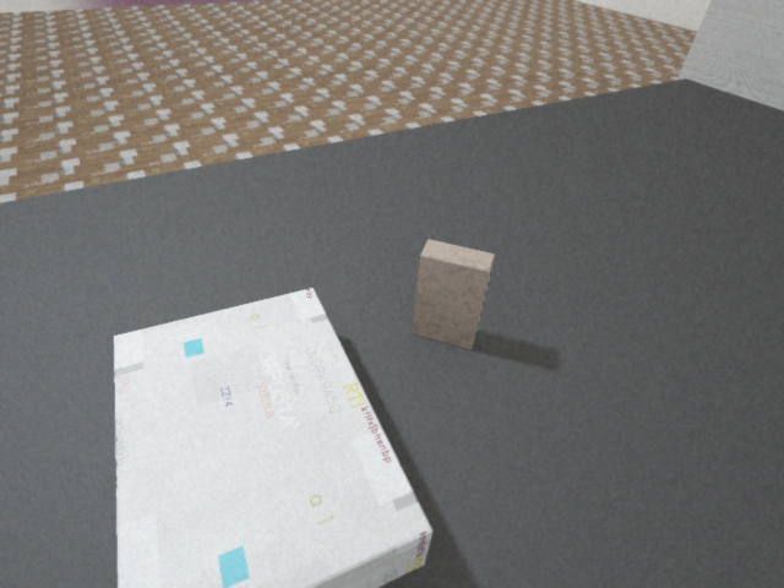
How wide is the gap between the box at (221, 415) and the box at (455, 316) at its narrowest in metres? 0.05 meters
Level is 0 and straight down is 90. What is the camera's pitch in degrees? 41°
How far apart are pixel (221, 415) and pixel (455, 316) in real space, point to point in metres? 0.13 meters
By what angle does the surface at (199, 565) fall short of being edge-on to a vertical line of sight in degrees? 90°
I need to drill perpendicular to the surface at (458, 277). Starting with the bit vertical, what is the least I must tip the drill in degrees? 90°
